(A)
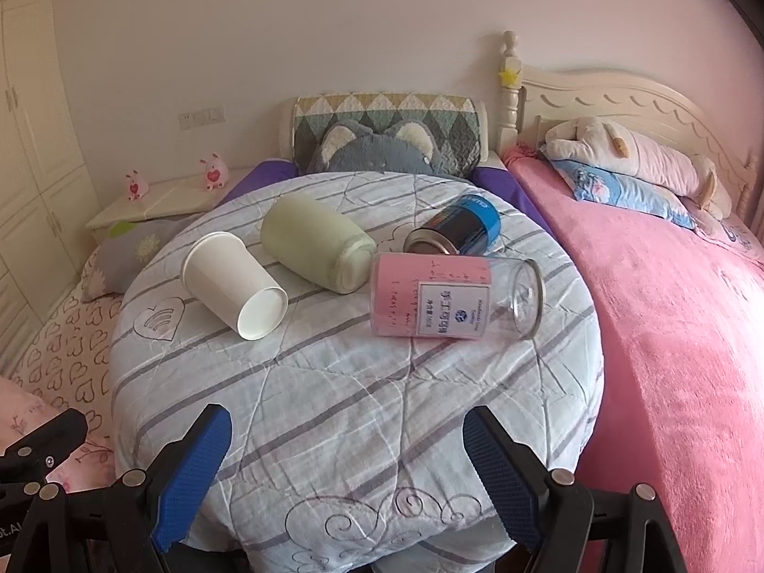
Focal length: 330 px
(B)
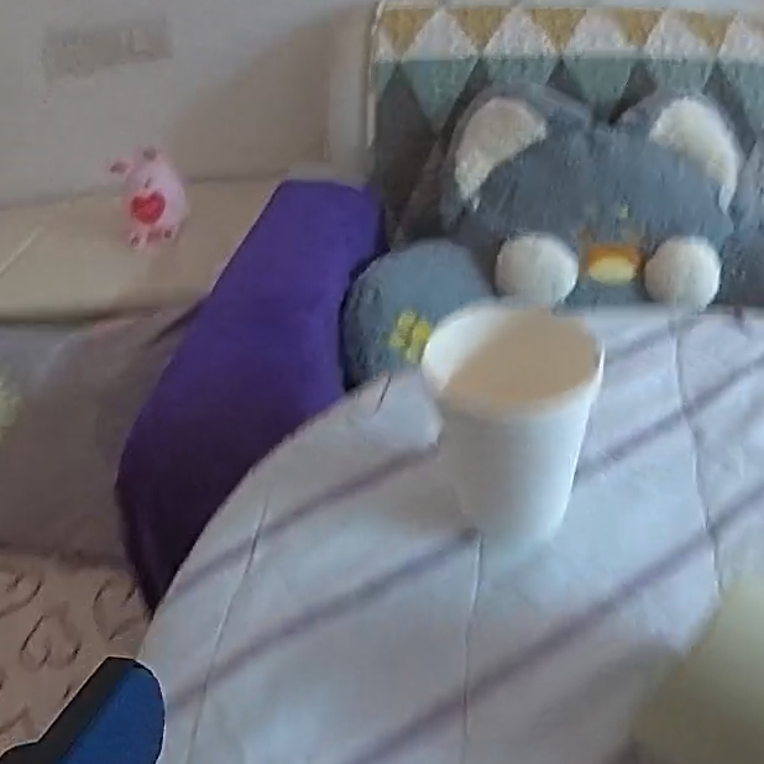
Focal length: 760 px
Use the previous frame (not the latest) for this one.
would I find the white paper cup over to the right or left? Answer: left
